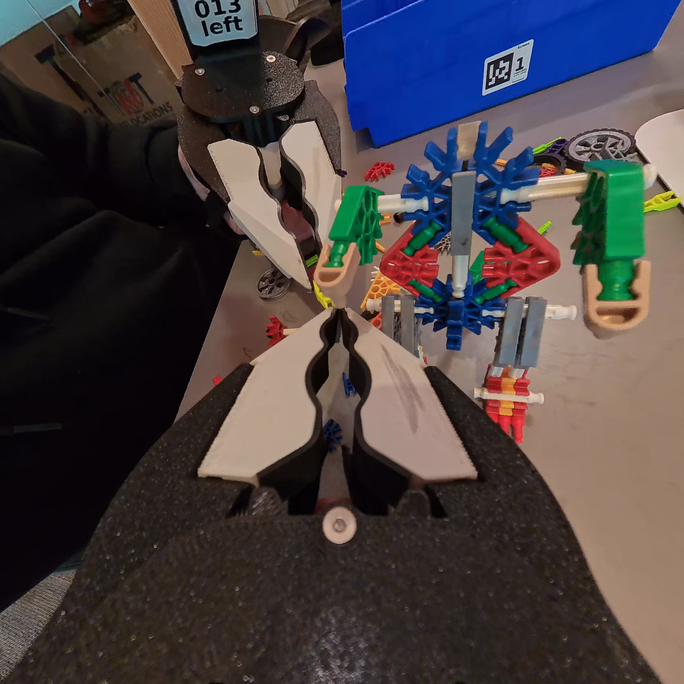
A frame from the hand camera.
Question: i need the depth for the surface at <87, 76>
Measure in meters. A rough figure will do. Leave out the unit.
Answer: 2.16

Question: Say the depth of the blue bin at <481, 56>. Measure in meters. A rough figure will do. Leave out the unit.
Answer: 0.26

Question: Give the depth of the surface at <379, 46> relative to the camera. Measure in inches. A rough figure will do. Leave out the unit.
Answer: 10

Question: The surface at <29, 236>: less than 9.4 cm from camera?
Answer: No.

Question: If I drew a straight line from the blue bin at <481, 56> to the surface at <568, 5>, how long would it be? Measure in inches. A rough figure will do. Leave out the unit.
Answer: 3

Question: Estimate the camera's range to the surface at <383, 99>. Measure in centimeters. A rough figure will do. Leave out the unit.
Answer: 29

